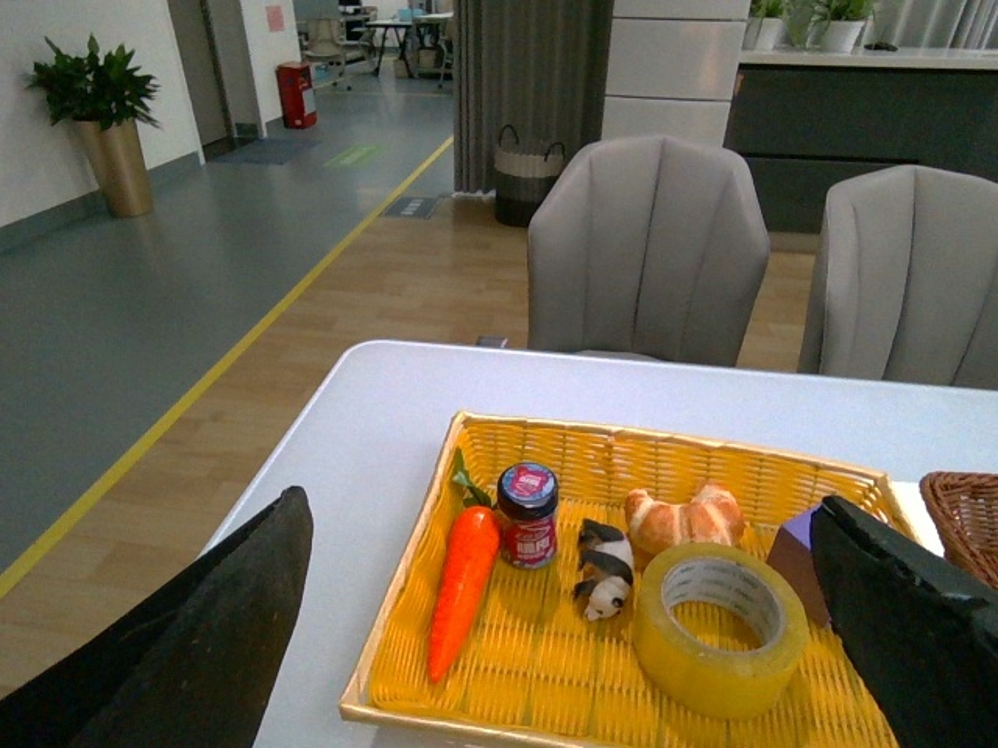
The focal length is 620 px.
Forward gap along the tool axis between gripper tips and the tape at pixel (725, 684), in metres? About 0.162 m.
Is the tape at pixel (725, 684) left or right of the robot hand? I'm going with right.
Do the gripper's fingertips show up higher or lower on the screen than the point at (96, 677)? The gripper's fingertips are higher in the photo.
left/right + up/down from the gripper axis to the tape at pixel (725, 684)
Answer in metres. It's 0.134 m right and 0.288 m down.
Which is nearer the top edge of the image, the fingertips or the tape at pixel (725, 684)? The fingertips are nearer the top of the image than the tape at pixel (725, 684).
